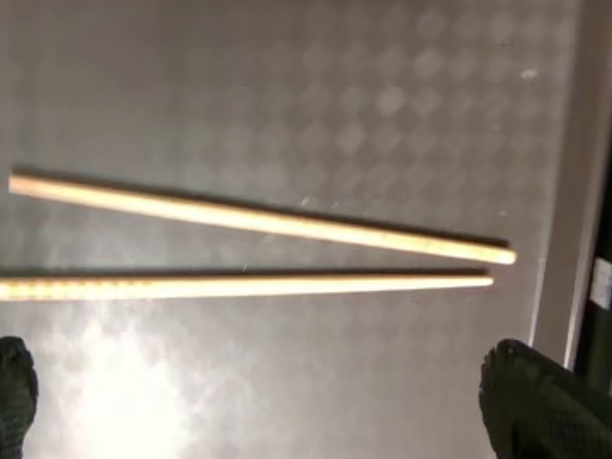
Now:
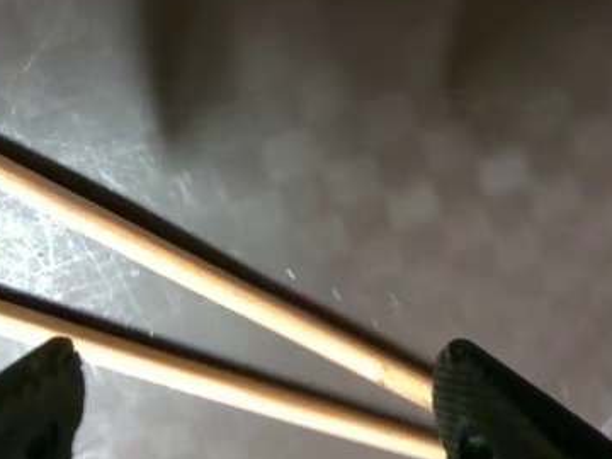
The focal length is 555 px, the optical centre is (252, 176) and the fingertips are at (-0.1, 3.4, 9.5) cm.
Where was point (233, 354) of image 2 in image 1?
[290, 261]
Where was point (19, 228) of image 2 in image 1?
[152, 231]
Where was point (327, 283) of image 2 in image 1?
[325, 198]
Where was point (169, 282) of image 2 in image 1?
[239, 231]
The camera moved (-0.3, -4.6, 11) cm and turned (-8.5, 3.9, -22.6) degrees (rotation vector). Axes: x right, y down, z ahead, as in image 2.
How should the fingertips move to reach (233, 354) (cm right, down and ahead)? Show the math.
Same point in image 1: (290, 261)
Lens distortion: small
Without the rotation = (290, 261) rotated by (8.5, -3.9, 22.6) degrees = (234, 181)
Disparity in y = 181 - 354 = -173 px
Pixels from centre = 181 - 176 = 5 px
Depth = (focal length * move down - pixels from centre * move ahead) / disparity = (555 * (-4.6) - 5 * 11) / (-173) = (-2553 - 55) / (-173) = -2608 / (-173) = 15.1 cm
Right of the camera = (x - centre x) * depth / focal length = (233 - 252) * 15.1 / 555 = -0.5 cm
Down from the camera = (y - centre y) * depth / focal length = (354 - 176) * 15.1 / 555 = 4.8 cm
Offset = (right, down, depth) - fingertips = (-0.5, 4.8, 15.1) - (-0.1, 3.4, 9.5) = (-0.4, 1.4, 5.6) cm
Between the fingers? no
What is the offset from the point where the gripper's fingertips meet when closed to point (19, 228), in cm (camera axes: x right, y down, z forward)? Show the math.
Same point in image 1: (152, 231)
Lens distortion: small
Without the rotation = (152, 231) rotated by (8.5, -3.9, 22.6) degrees = (116, 100)
Disparity in y = 100 - 228 = -128 px
Pixels from centre = 100 - 176 = -76 px
Depth = (focal length * move down - pixels from centre * move ahead) / disparity = (555 * (-4.6) - (-76) * 11) / (-128) = (-2553 - (-836)) / (-128) = -1717 / (-128) = 13.4 cm
Right of the camera = (x - centre x) * depth / focal length = (19 - 252) * 13.4 / 555 = -5.6 cm
Down from the camera = (y - centre y) * depth / focal length = (228 - 176) * 13.4 / 555 = 1.3 cm
Offset = (right, down, depth) - fingertips = (-5.6, 1.3, 13.4) - (-0.1, 3.4, 9.5) = (-5.5, -2.1, 3.9) cm
Between the fingers? no
